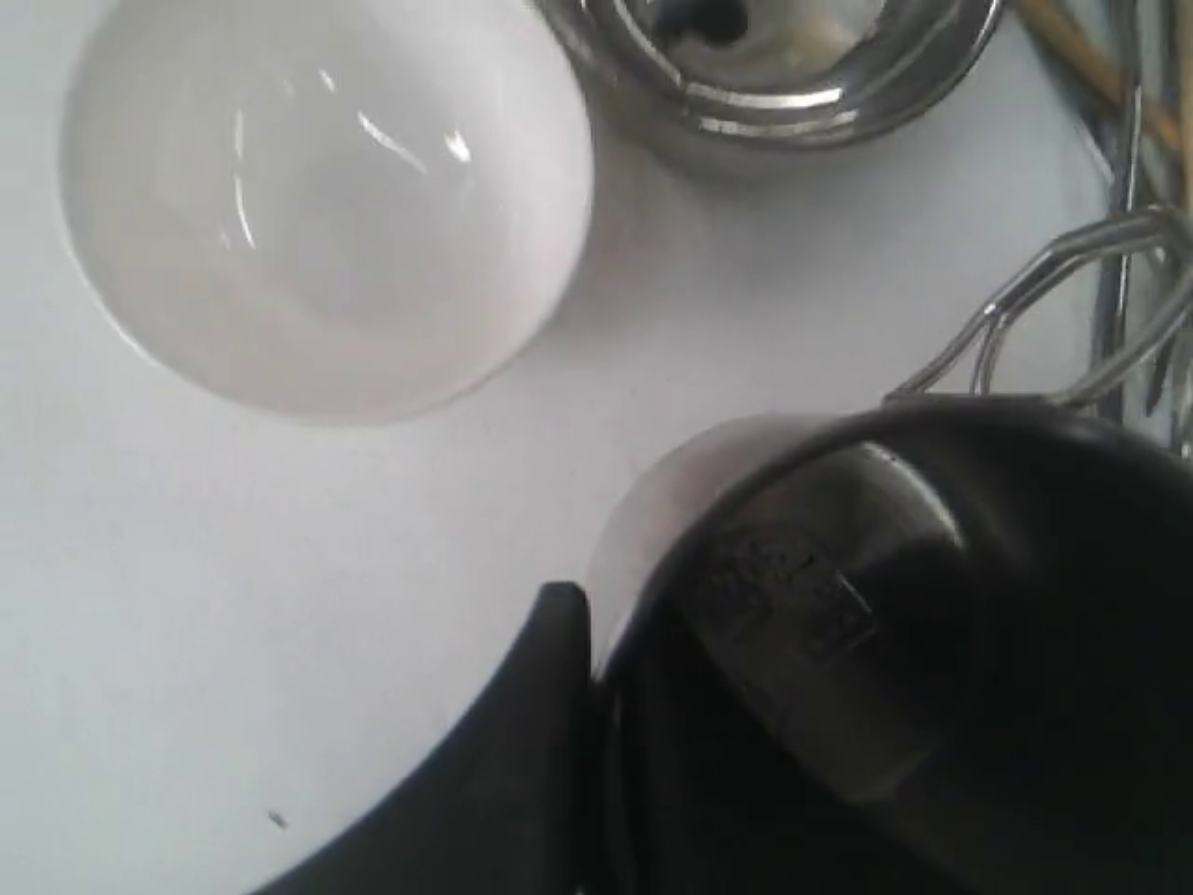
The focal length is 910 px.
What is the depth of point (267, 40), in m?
0.225
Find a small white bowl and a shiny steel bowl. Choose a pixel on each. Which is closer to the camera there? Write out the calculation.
Small white bowl: pixel (325, 196), depth ≈ 25.0 cm
Shiny steel bowl: pixel (791, 77), depth ≈ 22.7 cm
Comparison: 22.7 < 25.0
Closer to the camera: shiny steel bowl
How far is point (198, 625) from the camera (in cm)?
23.3
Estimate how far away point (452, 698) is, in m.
0.238
